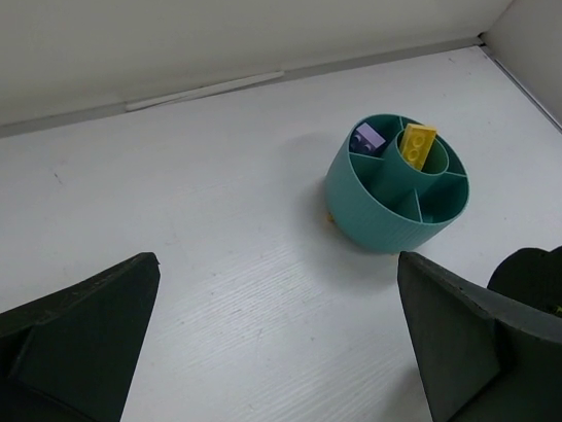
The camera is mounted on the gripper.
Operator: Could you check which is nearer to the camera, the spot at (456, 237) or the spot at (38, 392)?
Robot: spot at (38, 392)
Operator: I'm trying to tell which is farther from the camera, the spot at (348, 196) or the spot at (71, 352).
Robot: spot at (348, 196)
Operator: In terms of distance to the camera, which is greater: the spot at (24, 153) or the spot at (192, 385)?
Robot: spot at (24, 153)
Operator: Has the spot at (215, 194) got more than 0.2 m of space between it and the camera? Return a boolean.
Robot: True
